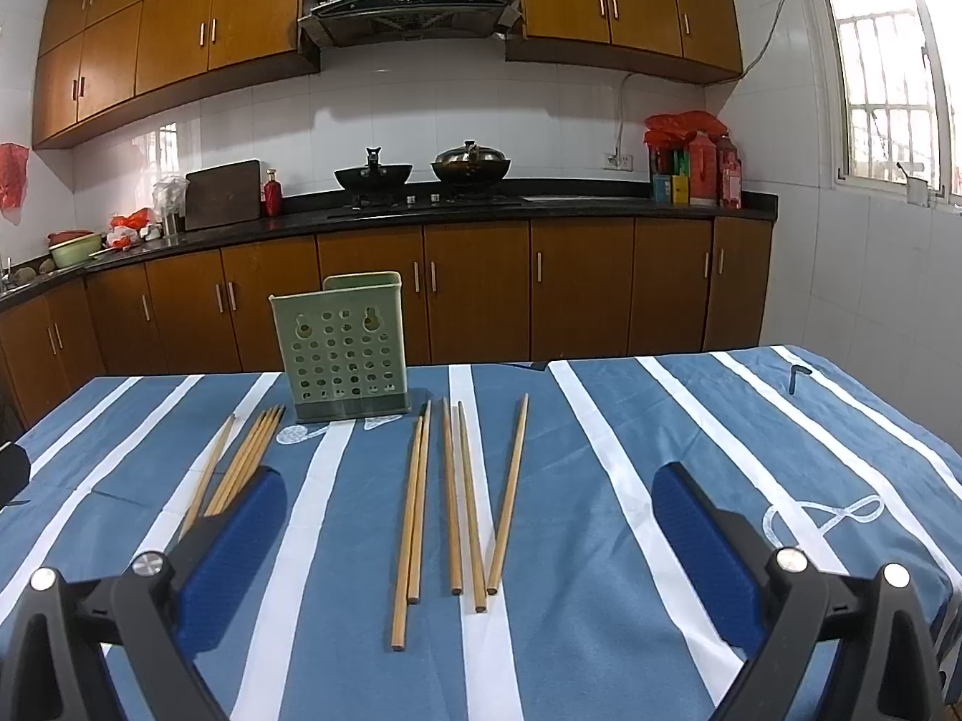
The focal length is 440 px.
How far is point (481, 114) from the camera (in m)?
1.876
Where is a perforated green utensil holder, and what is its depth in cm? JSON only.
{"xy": [339, 335], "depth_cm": 42.8}
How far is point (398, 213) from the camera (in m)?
1.514
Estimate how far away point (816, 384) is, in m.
0.482
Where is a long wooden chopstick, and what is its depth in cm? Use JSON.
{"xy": [518, 435], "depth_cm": 42.0}
